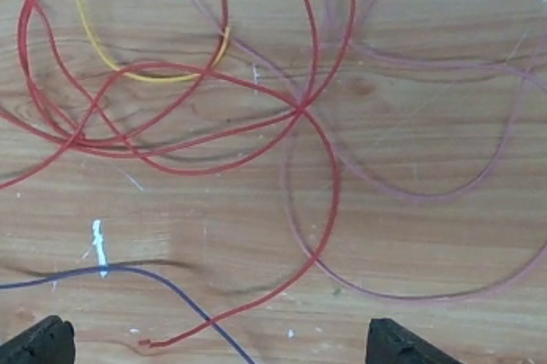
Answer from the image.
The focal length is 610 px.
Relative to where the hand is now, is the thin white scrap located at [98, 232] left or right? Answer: left
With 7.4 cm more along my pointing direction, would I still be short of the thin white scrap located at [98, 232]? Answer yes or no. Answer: yes
